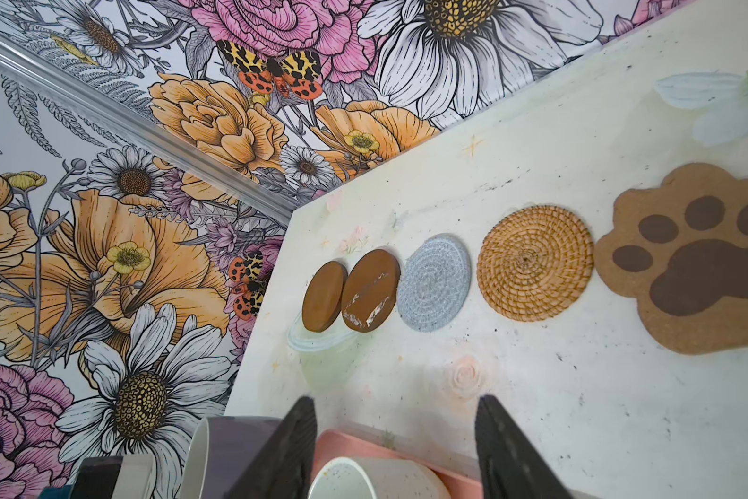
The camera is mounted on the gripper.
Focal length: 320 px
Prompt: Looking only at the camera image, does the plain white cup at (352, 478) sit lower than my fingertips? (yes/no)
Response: Yes.

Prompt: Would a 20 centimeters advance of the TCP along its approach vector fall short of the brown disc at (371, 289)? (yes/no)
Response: yes

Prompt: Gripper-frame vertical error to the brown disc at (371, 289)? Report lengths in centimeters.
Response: In the end effector's frame, the vertical correction needed to align with the brown disc at (371, 289) is 17.3 centimeters down.

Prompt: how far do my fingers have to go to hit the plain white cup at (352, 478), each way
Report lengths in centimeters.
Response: The move is 3.0 centimeters to the left, 17.4 centimeters down and 7.4 centimeters forward.

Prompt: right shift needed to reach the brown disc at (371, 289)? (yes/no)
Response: no

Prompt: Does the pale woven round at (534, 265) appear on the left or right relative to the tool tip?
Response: I'd say right.

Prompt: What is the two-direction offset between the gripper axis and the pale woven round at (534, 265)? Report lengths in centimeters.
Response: In the gripper's own frame, pointing the fingers straight at the pale woven round at (534, 265) calls for a shift of 13.1 centimeters to the right and 6.9 centimeters down.

